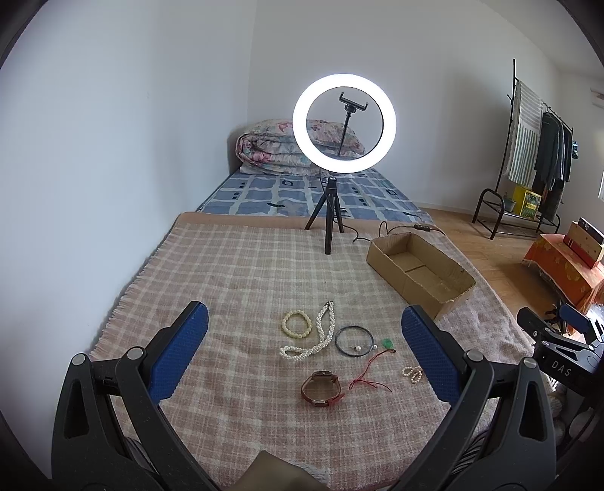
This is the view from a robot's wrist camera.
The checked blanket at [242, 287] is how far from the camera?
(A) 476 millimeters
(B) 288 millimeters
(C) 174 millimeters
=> A
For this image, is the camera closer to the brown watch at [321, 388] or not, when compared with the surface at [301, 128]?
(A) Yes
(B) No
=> A
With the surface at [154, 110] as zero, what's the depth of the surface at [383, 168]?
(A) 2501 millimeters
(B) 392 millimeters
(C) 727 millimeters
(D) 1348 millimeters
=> D
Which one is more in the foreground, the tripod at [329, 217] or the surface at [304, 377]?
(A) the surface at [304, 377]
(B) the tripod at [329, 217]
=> A
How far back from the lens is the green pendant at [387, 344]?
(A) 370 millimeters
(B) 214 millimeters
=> A
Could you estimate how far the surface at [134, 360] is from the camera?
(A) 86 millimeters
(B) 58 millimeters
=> B
